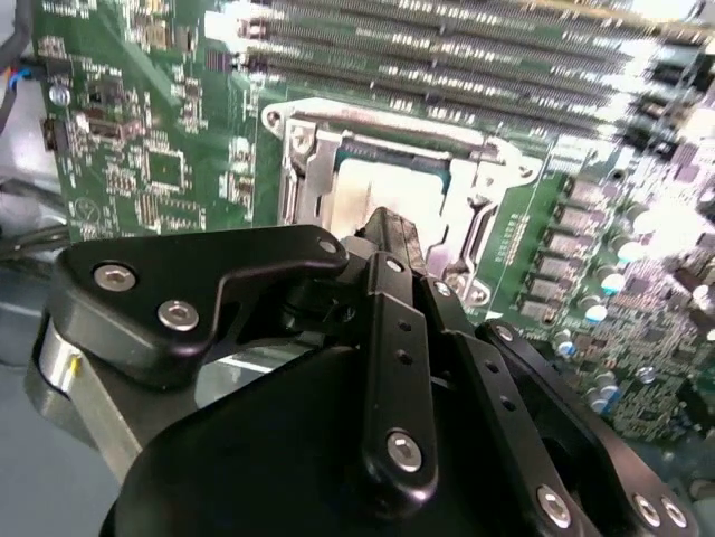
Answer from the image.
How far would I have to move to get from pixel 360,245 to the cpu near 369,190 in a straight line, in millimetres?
41 millimetres
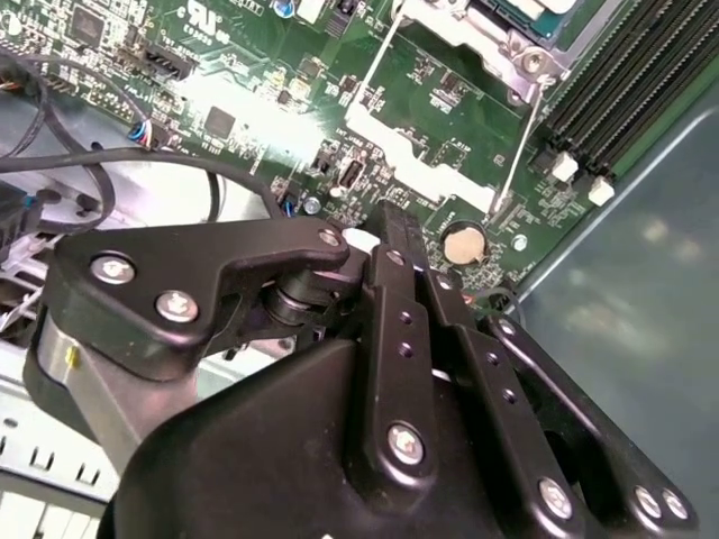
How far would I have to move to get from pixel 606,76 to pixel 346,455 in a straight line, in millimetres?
180 millimetres
